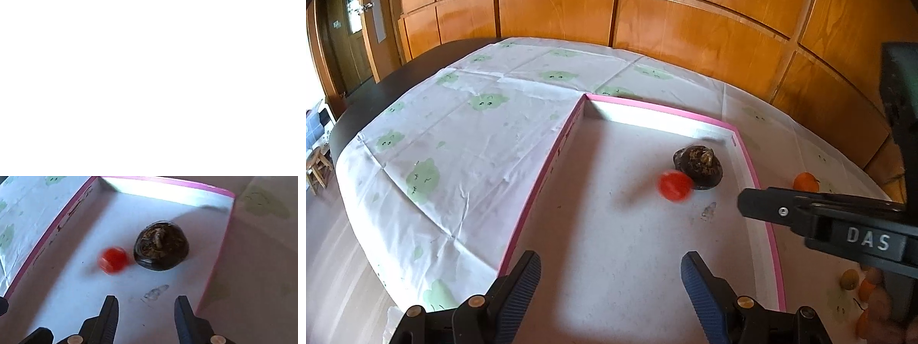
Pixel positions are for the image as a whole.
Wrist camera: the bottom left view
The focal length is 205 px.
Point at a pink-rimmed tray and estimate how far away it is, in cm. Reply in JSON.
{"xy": [200, 244], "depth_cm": 19.3}
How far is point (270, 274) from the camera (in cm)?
16.1
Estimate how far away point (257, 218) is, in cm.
19.3
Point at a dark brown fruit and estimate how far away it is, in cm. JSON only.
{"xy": [161, 245], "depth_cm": 17.3}
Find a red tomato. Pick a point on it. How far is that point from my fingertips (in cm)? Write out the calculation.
Where the fingertips would meet: at (147, 303), depth ≈ 12.9 cm
Red tomato: at (113, 259), depth ≈ 19.1 cm
Forward = object depth − fingertip depth = 19.1 − 12.9 = 6.2 cm
Right of the fingertips ≈ -3.2 cm
Down from the fingertips ≈ -2.4 cm
Total distance = √(forward² + right² + down²) = √(6.2² + (-3.2)² + (-2.4)²) = 7.4 cm
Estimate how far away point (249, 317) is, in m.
0.15
